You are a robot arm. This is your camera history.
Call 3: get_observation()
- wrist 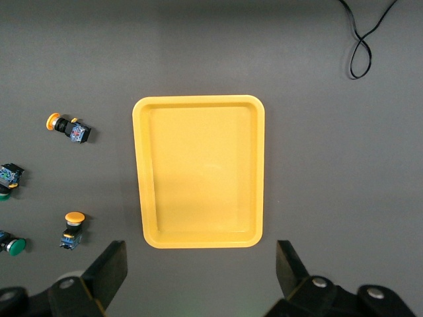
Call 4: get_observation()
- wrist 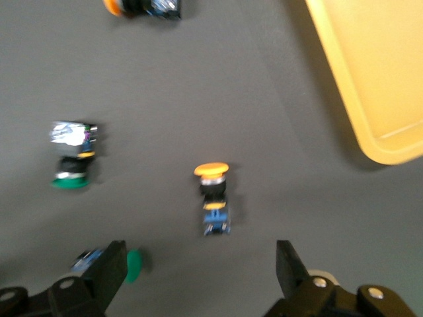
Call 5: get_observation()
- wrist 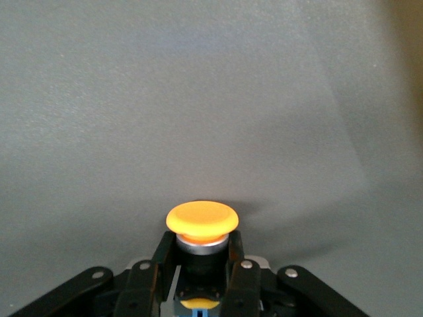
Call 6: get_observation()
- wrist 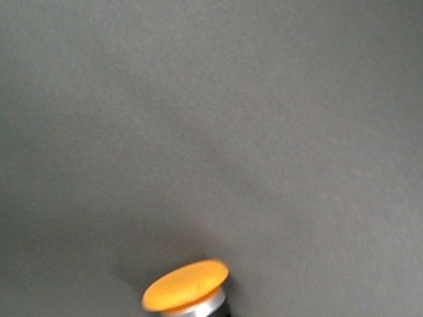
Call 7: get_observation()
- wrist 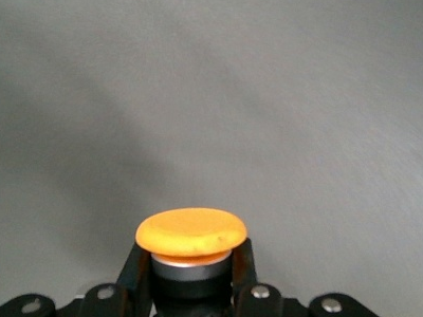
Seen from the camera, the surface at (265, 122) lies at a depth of 22.9 cm.
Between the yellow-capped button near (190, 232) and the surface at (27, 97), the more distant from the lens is the surface at (27, 97).
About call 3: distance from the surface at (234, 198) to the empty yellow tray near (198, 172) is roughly 10.2 cm
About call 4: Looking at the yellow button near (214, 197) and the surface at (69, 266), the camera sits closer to the yellow button near (214, 197).
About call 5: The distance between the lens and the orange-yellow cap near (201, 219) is 14.0 cm.
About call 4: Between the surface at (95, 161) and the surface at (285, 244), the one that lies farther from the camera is the surface at (95, 161).
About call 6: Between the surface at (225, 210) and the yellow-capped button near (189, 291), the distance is 4.5 cm.
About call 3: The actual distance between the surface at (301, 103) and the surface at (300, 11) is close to 17.8 cm.
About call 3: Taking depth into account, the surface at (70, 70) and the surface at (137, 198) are 30.8 cm apart.
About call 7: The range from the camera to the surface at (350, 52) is 22.2 cm.
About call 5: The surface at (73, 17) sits 14.4 cm from the camera.
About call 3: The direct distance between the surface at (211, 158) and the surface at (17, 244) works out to 49.9 cm.
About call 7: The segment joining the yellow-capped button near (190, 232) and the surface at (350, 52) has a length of 14.4 cm.
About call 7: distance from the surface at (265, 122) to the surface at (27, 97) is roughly 13.3 cm
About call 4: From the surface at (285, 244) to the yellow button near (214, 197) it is 15.8 cm.
